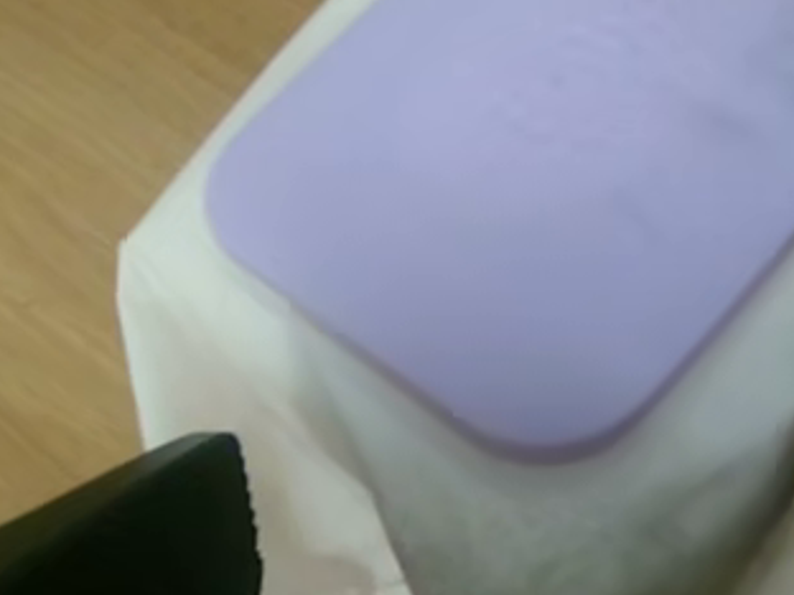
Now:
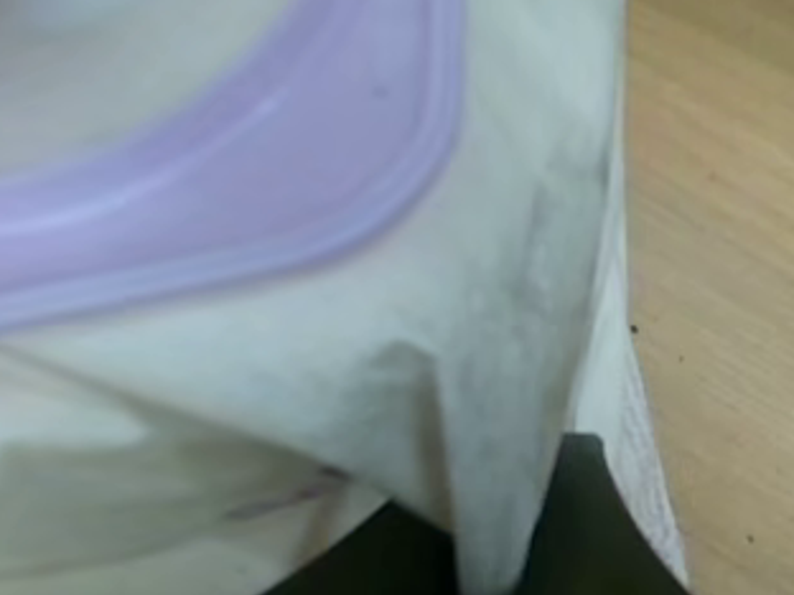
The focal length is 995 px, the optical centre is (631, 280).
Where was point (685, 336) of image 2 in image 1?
out of view
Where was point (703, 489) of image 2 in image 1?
out of view
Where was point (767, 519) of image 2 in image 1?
out of view
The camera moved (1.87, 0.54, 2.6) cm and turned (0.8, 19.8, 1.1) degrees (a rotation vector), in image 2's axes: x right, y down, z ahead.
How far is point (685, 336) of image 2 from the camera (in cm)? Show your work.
In image 1: out of view, so can't triangulate
Depth: about 17.8 cm
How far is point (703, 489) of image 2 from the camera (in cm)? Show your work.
In image 1: out of view, so can't triangulate
Depth: about 16.6 cm
